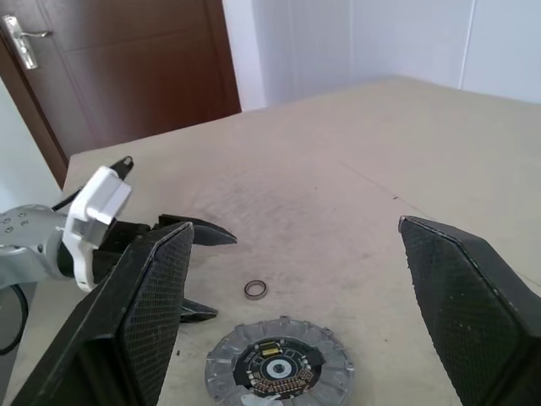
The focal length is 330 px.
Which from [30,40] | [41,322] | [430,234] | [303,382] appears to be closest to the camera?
[430,234]

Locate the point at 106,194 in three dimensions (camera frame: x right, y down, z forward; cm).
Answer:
(-10.6, -0.6, 21.9)

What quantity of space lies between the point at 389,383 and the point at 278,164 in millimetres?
350

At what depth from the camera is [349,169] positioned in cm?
46.4

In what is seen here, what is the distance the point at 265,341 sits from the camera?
0.728 feet

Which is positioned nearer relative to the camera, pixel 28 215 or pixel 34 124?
pixel 28 215

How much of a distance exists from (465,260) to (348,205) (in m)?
0.323

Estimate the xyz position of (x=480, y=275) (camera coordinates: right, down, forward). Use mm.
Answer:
(42, 14, 65)

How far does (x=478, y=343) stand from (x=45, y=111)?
48.51 inches

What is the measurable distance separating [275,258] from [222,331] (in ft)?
0.303

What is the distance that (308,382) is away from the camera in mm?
193

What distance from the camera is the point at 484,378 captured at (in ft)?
0.209

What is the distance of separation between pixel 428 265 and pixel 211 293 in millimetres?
238

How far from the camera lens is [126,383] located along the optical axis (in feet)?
0.199

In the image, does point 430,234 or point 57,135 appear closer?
point 430,234

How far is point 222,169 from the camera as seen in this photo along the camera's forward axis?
0.516 meters

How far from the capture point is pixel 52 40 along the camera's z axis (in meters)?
0.965

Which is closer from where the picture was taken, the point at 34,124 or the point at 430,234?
the point at 430,234

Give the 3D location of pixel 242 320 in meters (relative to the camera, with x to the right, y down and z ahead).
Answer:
(-0.020, 0.094, 0.264)

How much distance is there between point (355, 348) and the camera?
23.1 cm

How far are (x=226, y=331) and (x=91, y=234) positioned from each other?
0.122 meters

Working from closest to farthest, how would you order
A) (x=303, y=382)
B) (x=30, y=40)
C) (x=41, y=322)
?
(x=303, y=382), (x=41, y=322), (x=30, y=40)

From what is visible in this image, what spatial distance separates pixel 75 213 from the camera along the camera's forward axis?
20.6 cm
